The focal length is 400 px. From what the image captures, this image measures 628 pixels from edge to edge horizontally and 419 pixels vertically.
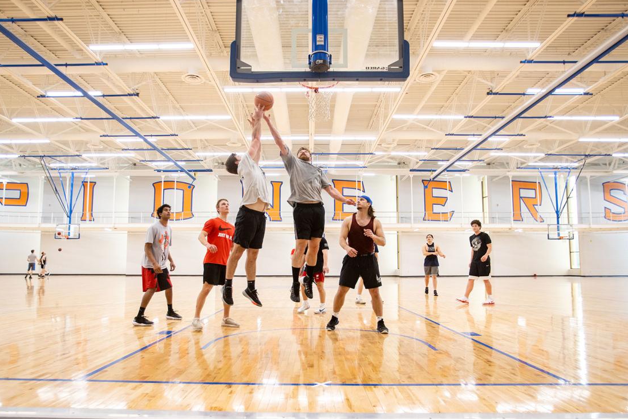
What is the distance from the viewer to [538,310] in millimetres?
7414

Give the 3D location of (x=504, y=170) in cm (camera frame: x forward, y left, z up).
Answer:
(2160, -1012, 203)

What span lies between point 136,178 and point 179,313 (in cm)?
1842

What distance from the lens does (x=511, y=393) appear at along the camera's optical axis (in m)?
2.54

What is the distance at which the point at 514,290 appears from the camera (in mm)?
12812

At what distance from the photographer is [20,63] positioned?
11.3m

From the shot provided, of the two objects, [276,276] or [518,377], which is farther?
[276,276]

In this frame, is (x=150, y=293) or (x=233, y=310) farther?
(x=233, y=310)

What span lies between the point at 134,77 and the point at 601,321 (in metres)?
13.5

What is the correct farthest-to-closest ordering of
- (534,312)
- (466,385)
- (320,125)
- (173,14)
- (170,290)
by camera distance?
(320,125) > (173,14) > (534,312) > (170,290) > (466,385)

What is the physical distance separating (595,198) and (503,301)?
738 inches

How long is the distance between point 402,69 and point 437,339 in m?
3.12

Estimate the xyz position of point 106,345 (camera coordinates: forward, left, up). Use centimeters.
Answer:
(406, 215, -140)

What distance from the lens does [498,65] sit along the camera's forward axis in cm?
1064

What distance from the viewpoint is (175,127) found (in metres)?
16.1

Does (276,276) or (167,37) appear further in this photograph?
(276,276)

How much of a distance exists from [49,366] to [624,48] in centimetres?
1457

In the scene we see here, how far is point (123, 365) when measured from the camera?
3200 millimetres

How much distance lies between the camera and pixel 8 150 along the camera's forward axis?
62.2 feet

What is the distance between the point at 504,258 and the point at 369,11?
70.8ft

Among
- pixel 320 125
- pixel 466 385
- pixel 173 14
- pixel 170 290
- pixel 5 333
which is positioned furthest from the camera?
pixel 320 125

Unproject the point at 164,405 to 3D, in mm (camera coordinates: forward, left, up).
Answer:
(2222, 851, -1112)

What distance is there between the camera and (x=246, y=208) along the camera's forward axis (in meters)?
4.01
